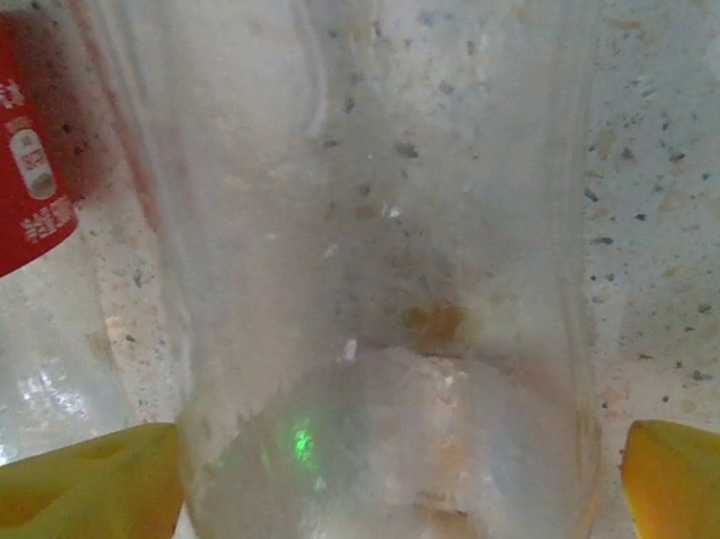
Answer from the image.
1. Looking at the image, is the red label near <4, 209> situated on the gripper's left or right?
Left
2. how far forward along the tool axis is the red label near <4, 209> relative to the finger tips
2cm
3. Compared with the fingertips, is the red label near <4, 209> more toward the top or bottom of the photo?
Top
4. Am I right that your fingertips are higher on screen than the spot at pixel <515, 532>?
Yes
